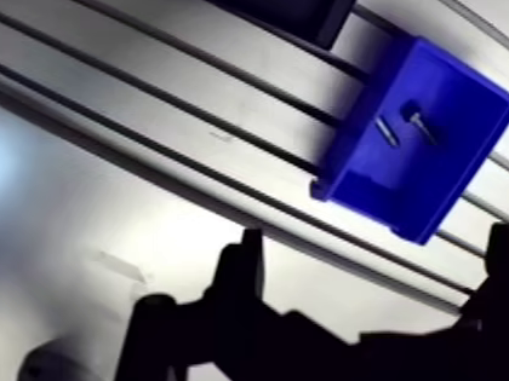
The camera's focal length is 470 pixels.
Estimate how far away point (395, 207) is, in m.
0.435
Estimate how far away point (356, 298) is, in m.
0.499
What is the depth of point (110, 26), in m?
0.378
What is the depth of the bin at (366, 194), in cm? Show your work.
Physical size ≈ 11.6 cm
Edges: (353, 109), (473, 176)
Size in the image = √((473 - 353)² + (176 - 109)²) = 137 px
Distance from the camera = focal length × physical size / size in the image = 470 × 11.6 / 137 = 39.8 cm
